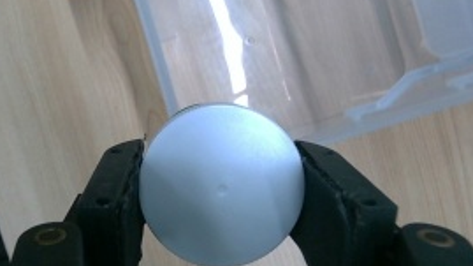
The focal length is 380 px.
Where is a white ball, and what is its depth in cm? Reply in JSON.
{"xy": [222, 169], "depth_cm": 8.7}
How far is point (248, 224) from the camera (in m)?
0.088
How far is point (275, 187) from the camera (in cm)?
8.8
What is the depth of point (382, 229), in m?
0.070
